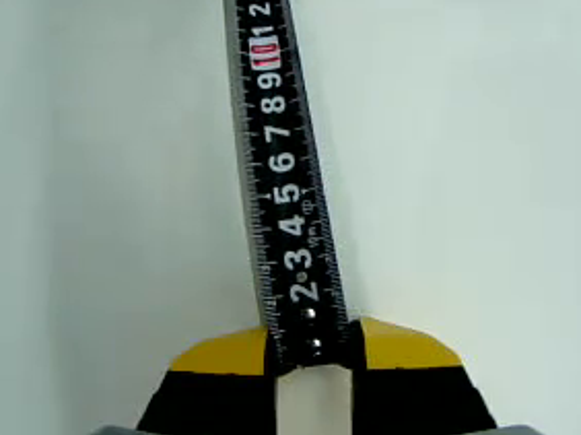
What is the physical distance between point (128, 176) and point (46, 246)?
4.7cm

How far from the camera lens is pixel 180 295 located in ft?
0.477

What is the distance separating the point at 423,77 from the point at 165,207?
0.104 metres

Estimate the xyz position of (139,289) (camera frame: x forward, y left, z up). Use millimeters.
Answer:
(148, 53, -27)

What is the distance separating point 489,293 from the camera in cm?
13.2

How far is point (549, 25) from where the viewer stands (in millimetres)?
142

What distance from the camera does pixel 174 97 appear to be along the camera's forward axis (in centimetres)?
15.8

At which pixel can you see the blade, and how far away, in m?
(272,126), 0.135 m

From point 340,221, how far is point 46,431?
14.8 cm

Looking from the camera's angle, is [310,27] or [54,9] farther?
[54,9]

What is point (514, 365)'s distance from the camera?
127mm

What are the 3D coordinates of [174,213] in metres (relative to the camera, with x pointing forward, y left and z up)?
(0.150, 0.041, 0.000)

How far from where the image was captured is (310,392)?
0.135 metres

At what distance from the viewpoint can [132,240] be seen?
0.151 meters

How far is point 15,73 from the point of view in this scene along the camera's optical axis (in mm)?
172

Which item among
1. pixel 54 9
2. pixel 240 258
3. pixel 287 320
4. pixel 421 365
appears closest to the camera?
pixel 421 365

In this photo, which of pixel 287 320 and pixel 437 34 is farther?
pixel 437 34

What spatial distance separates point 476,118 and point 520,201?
0.033 meters
